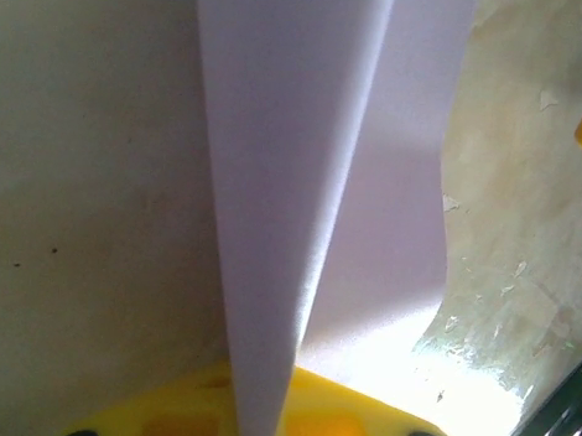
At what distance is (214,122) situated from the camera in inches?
2.76

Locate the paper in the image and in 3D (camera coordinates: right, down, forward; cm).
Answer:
[317,125], at (0.4, -1.4, 7.3)

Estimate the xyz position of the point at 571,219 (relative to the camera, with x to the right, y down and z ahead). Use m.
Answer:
(0.121, 0.001, 0.220)

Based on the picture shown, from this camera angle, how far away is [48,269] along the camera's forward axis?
64mm

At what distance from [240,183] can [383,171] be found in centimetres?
4.6

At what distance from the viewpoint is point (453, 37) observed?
0.107 meters

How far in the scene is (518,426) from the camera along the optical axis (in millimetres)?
311

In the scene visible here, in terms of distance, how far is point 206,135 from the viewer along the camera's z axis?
2.86 inches

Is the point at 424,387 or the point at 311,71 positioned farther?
the point at 424,387

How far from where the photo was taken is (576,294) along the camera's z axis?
27.9 cm

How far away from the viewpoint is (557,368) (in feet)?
1.056

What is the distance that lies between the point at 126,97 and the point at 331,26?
0.105ft

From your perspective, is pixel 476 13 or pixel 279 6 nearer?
pixel 279 6

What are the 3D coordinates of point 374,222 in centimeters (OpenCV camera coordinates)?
(1.9, 0.1, 11.2)

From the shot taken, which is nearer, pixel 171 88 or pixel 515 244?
pixel 171 88

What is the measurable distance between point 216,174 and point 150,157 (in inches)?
0.41

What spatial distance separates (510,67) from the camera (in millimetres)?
132

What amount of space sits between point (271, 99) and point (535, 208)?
14.8cm
